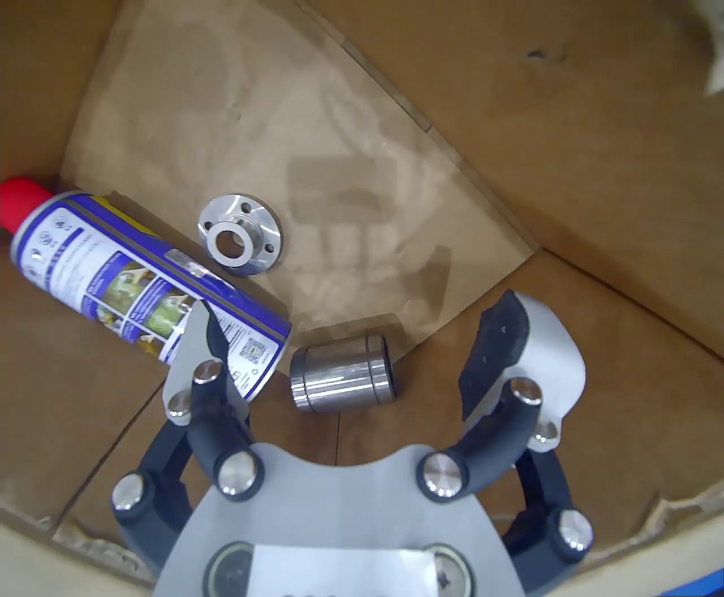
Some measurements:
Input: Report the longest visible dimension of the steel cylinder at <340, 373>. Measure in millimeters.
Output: 72 mm.
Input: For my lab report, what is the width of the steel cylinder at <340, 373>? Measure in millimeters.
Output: 49 mm.
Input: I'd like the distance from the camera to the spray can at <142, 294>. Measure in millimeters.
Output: 144 mm.
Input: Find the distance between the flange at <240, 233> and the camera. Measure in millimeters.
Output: 167 mm.
